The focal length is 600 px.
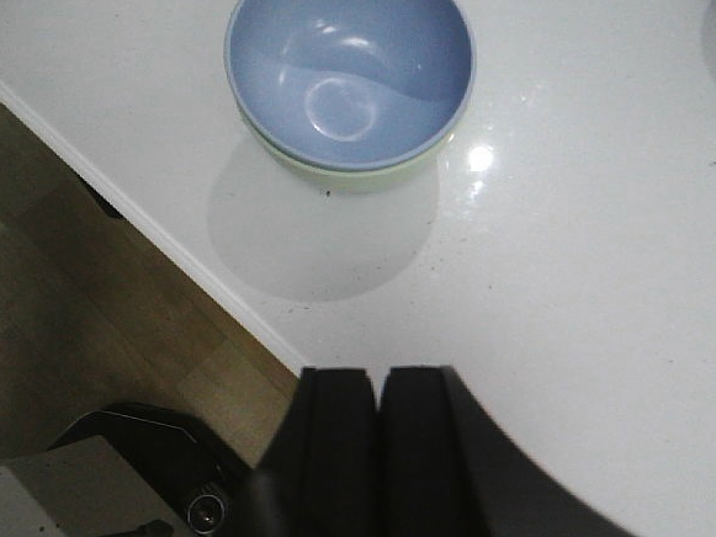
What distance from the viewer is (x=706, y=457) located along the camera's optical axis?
300mm

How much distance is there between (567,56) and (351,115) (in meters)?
0.150

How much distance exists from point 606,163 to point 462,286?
0.121 meters

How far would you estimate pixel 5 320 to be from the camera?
3.959 feet

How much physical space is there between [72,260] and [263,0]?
41.54 inches

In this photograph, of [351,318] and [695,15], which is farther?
[695,15]

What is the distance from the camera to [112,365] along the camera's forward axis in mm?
1158

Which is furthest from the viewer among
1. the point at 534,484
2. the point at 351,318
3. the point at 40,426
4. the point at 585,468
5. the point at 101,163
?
the point at 40,426

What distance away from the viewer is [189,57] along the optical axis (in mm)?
414

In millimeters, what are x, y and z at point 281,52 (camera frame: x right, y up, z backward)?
(-46, 131, -364)

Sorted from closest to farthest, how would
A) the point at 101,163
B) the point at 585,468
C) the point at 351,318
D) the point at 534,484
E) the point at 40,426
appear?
1. the point at 534,484
2. the point at 585,468
3. the point at 351,318
4. the point at 101,163
5. the point at 40,426

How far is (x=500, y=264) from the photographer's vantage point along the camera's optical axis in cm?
34.4

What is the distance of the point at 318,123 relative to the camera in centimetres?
38.5

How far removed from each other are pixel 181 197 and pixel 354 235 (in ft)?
0.360

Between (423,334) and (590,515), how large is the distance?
0.260 meters

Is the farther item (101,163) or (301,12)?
(101,163)

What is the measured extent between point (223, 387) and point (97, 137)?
790 mm

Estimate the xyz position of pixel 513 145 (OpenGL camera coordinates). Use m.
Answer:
(0.097, 0.077, -0.372)

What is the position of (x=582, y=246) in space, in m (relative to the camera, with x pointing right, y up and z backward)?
(0.129, 0.012, -0.345)

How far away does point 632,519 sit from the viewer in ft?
0.960

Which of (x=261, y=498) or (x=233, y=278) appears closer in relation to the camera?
(x=261, y=498)

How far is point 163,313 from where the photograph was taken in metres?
1.185

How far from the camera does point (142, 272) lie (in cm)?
122.0
